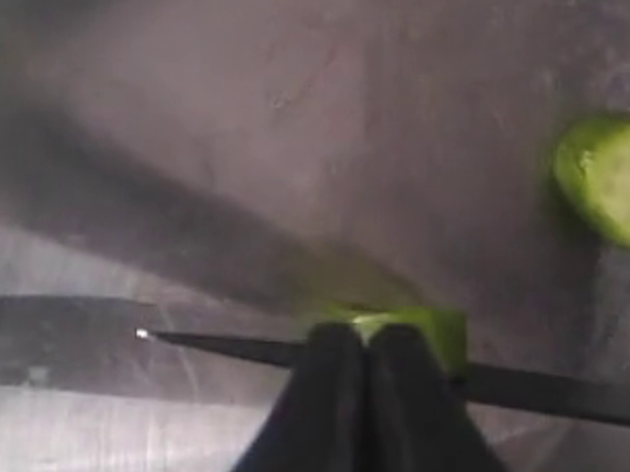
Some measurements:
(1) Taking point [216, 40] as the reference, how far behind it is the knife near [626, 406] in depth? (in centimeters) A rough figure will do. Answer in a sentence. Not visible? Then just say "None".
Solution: In this image, the knife near [626, 406] is behind point [216, 40] by roughly 3 centimeters.
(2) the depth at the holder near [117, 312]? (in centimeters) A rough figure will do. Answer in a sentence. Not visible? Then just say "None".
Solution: None
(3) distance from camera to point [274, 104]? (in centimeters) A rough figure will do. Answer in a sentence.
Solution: Point [274, 104] lies at roughly 16 centimeters from the camera.
